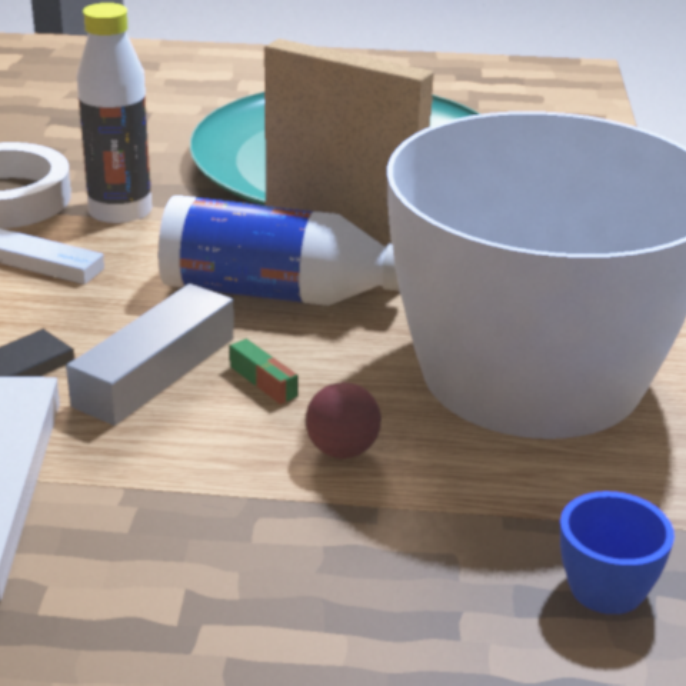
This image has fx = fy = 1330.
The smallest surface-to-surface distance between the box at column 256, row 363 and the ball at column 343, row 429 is 3.6 centimetres.
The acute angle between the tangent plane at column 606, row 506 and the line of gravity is 4 degrees.
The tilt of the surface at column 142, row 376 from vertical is 0 degrees.
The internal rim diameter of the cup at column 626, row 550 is 4.7 centimetres.
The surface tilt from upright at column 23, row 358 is 90 degrees.
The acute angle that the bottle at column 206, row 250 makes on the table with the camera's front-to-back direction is 79 degrees.
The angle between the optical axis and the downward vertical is 58 degrees.
